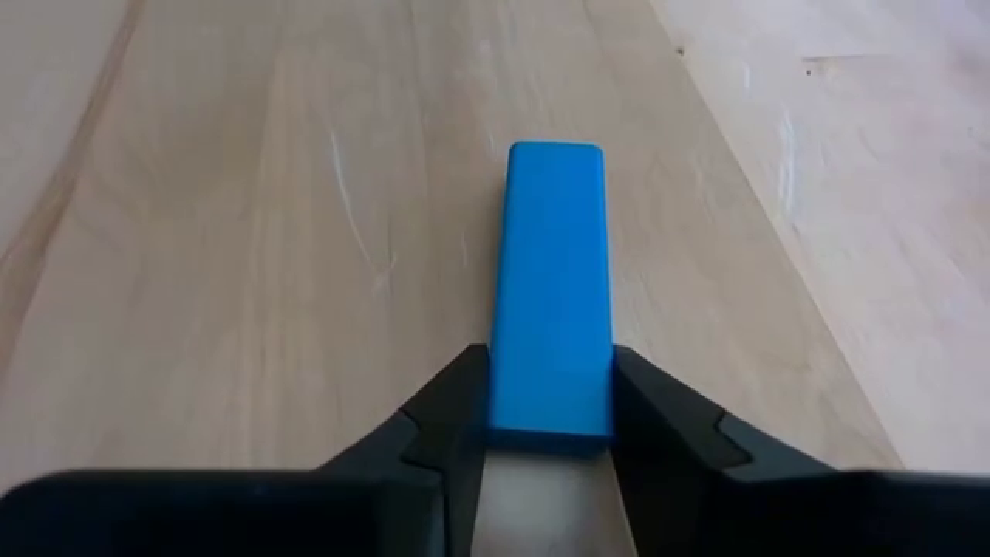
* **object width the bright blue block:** 2.2cm.
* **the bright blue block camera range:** 9.9cm.
